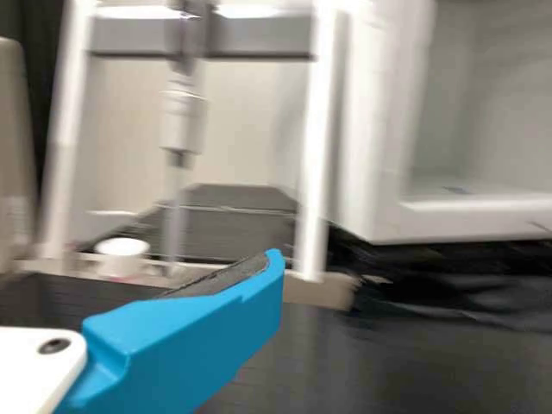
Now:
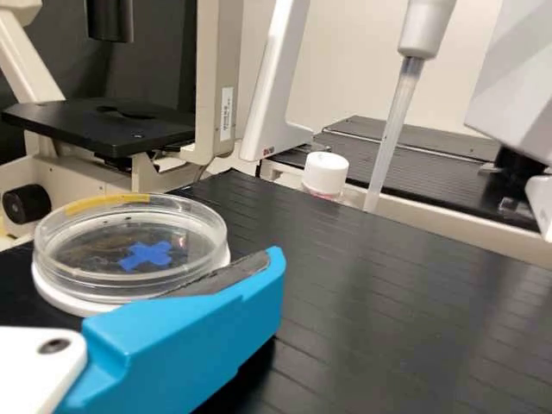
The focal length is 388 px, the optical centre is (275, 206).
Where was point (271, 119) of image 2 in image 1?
[71, 215]
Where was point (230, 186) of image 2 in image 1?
[23, 291]
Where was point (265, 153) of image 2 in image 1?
[71, 247]
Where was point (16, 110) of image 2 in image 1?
out of view
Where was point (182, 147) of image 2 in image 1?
out of view
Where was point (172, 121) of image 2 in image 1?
out of view
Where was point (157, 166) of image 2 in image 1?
out of view
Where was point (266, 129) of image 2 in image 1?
[66, 225]
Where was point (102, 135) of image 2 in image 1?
out of view
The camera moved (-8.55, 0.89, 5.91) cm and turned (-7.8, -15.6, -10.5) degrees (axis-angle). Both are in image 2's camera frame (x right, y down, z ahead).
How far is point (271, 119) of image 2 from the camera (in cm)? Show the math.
In image 1: (71, 215)
Lens distortion: small
With the camera's turn undone = (71, 215) rotated by (7.8, 15.6, 10.5) degrees = (196, 138)
Parallax in x = 196 - 271 = -75 px
Pixels from centre = 196 - 275 = -79 px
Depth = (focal length * move right - pixels from centre * move ahead) / parallax = (388 * (-8.55) - (-79) * 5.91) / (-75) = (-3317.4 - (-466.89)) / (-75) = -2850.51 / (-75) = 38.0 cm
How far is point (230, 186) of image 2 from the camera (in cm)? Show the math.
In image 1: (23, 291)
Lens distortion: small
With the camera's turn undone = (23, 291) rotated by (7.8, 15.6, 10.5) degrees = (150, 198)
Parallax in x = 150 - 230 = -80 px
Pixels from centre = 150 - 275 = -125 px
Depth = (focal length * move right - pixels from centre * move ahead) / parallax = (388 * (-8.55) - (-125) * 5.91) / (-80) = (-3317.4 - (-738.75)) / (-80) = -2578.65 / (-80) = 32.2 cm
